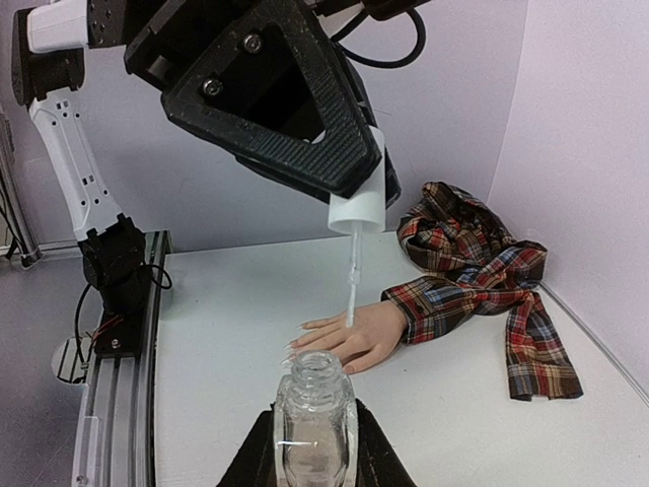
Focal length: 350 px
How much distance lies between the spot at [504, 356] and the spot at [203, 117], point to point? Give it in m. 0.52
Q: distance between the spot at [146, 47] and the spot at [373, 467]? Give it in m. 0.15
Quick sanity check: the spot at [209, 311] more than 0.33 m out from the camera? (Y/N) Y.
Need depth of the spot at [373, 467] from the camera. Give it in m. 0.07
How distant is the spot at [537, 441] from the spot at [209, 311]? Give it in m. 0.50
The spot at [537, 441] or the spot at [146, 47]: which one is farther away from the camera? spot at [537, 441]
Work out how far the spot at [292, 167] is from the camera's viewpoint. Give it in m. 0.10
